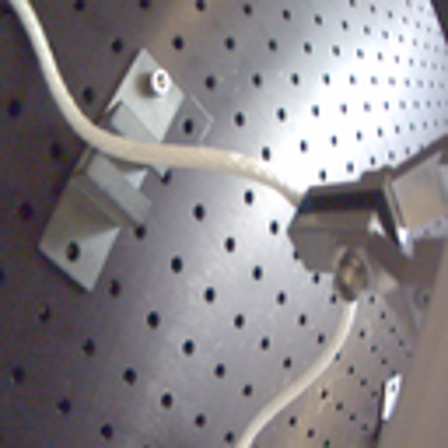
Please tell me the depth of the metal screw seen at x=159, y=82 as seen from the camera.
17.5 cm
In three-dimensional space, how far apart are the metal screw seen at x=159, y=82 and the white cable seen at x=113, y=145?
5.1 cm
